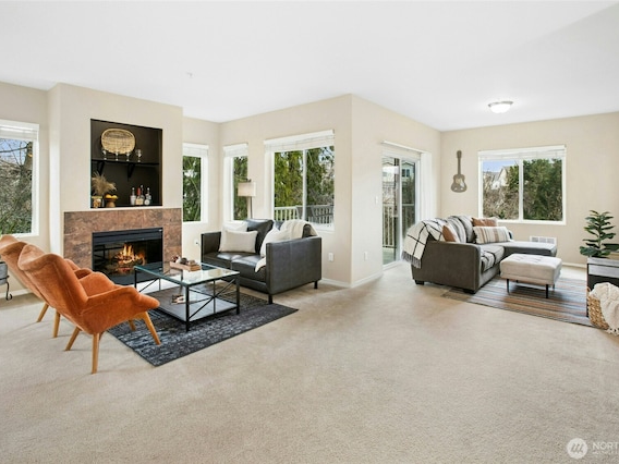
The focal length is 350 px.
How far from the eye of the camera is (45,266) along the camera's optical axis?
7.87 feet

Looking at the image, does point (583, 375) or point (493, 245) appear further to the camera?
point (493, 245)

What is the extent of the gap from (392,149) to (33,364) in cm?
536

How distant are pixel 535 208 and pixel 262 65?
18.6ft

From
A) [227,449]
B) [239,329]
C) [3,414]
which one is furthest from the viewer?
[239,329]

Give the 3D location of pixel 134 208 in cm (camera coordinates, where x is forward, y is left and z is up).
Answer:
(513, 249, 34)

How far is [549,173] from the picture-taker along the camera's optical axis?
641 centimetres

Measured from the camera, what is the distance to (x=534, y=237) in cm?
652

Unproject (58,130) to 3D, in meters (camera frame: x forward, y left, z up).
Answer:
(4.44, 3.08, 1.25)

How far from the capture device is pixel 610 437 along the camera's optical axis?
180 centimetres

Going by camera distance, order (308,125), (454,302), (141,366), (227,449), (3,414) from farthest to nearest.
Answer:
(308,125)
(454,302)
(141,366)
(3,414)
(227,449)

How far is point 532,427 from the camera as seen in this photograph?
1.89 meters

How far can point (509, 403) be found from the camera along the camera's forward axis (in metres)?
2.11

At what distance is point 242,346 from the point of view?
2.97 metres

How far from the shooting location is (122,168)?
5.45 metres

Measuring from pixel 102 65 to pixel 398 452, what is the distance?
4.47m

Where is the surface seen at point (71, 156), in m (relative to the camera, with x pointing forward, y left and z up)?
(4.52, 2.97, 0.95)

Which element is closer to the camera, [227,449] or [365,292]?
[227,449]

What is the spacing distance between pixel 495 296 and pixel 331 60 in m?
3.38

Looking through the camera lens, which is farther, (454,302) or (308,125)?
(308,125)

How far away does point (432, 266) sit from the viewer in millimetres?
4806

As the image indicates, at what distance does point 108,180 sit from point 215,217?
2.00 m

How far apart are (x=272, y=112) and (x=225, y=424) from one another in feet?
16.0
